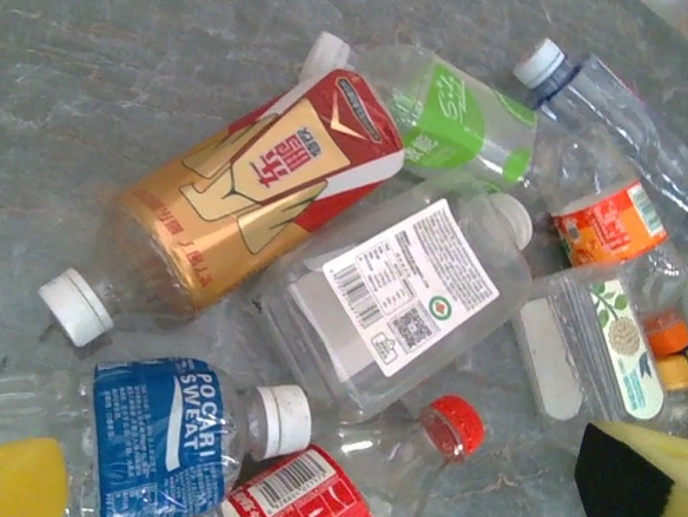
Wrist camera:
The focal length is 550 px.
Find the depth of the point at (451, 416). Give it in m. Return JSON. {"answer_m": 0.274}
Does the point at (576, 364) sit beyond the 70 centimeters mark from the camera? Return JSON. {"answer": false}
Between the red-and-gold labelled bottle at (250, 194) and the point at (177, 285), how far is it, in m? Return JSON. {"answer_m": 0.050}
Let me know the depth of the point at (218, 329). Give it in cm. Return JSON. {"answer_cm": 27.8}
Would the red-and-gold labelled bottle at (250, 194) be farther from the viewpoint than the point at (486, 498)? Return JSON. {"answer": false}
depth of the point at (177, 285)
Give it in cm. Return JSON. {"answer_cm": 21.9}
